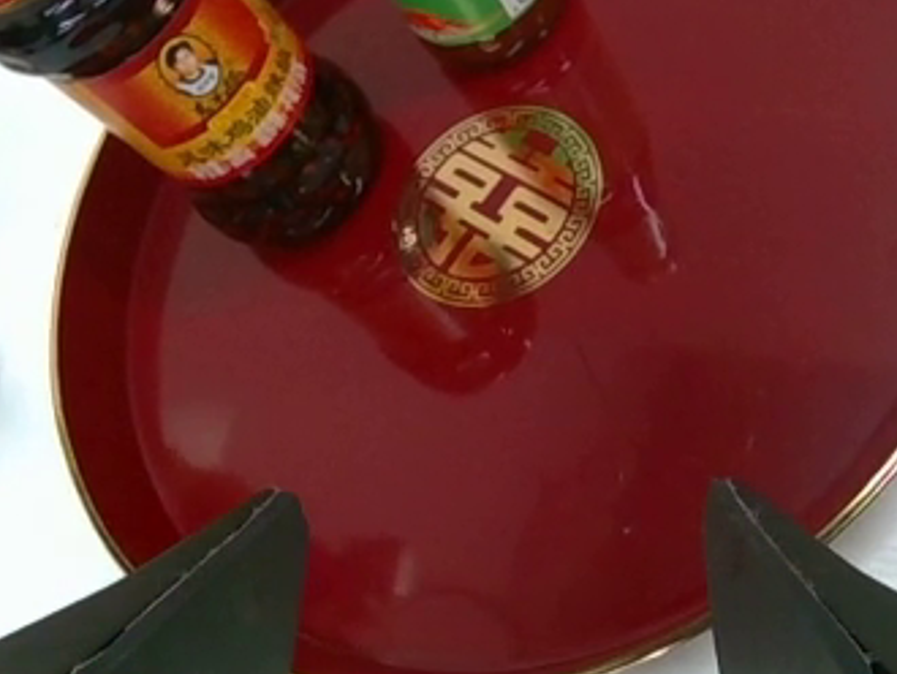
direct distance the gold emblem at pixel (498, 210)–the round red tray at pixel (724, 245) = 7 cm
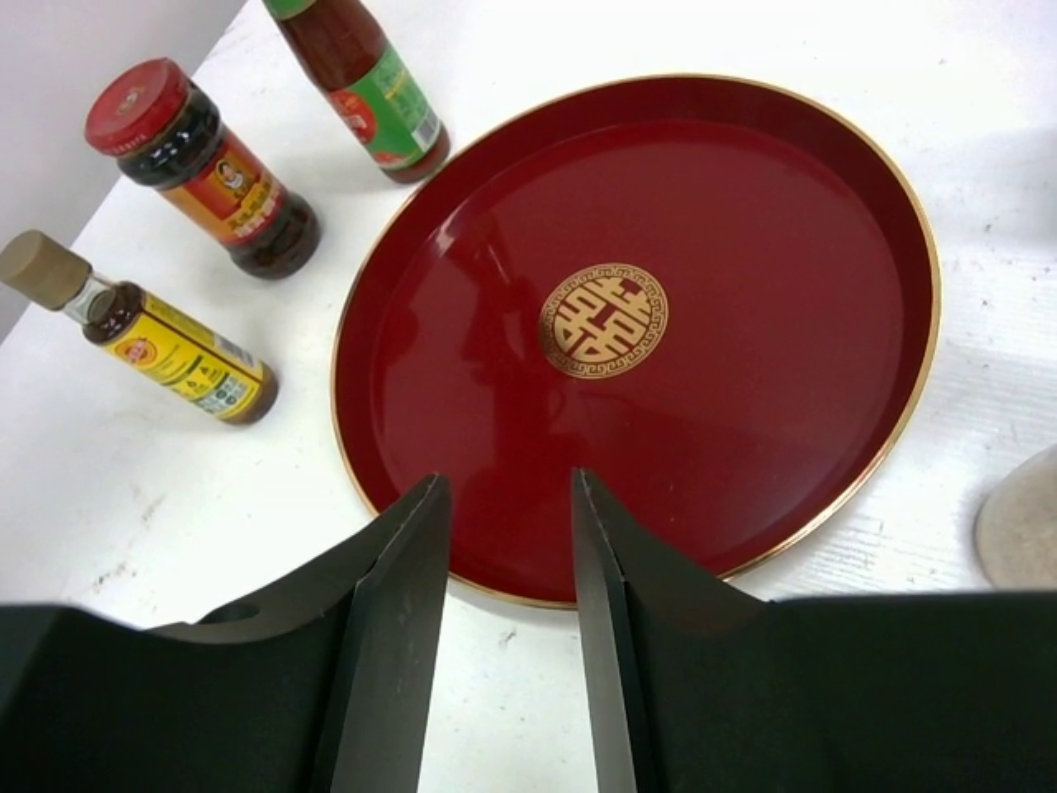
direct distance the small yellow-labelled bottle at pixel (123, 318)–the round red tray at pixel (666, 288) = 27 cm
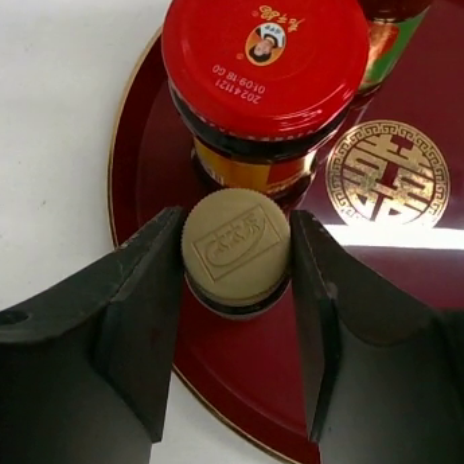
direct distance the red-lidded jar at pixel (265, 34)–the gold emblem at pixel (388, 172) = 15 cm
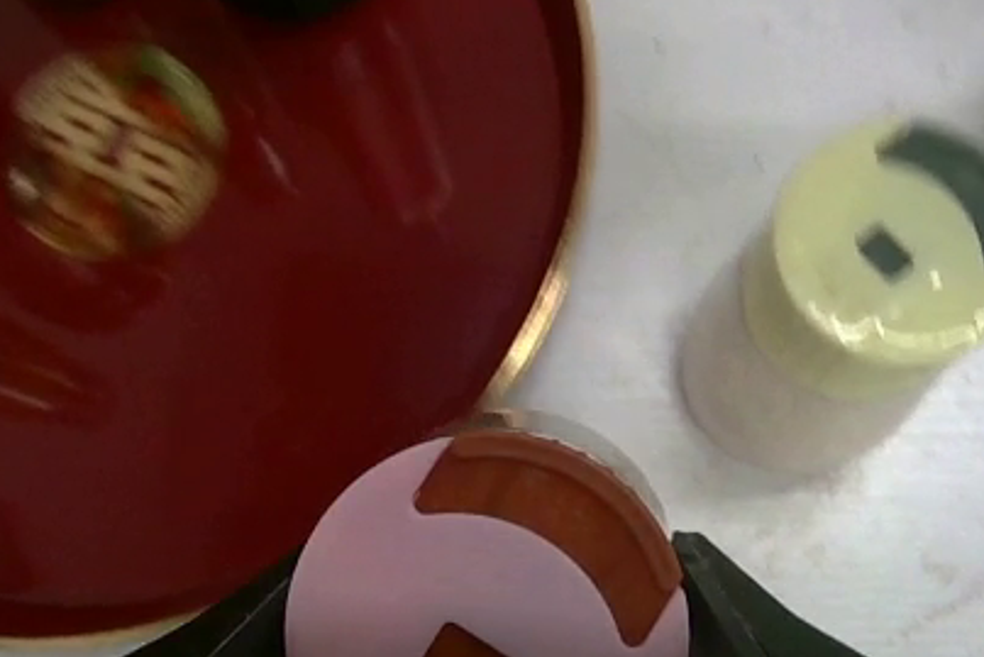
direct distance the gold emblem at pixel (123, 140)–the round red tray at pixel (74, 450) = 10 cm
